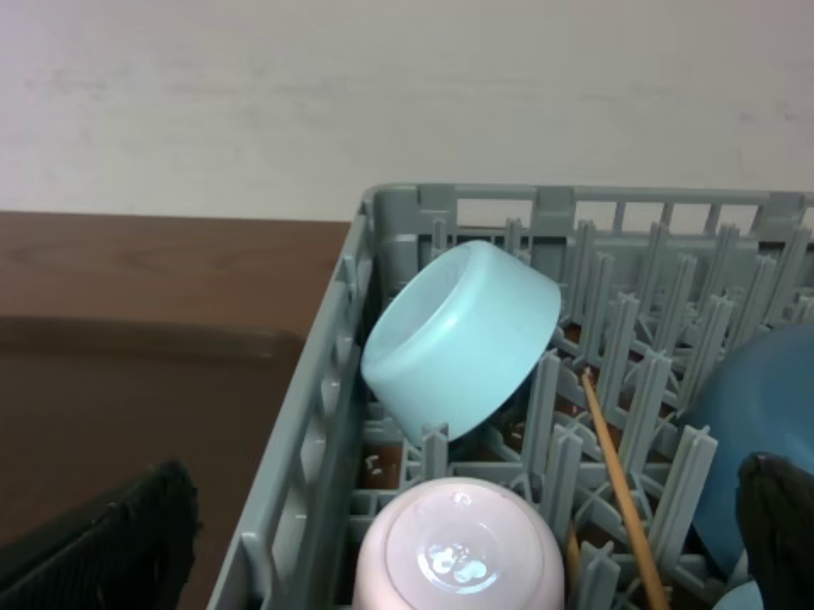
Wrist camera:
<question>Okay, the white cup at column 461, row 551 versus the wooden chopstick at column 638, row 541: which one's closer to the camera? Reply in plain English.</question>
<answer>The white cup is nearer the lens.</answer>
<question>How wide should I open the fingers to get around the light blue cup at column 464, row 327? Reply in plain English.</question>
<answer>roughly 99 mm</answer>
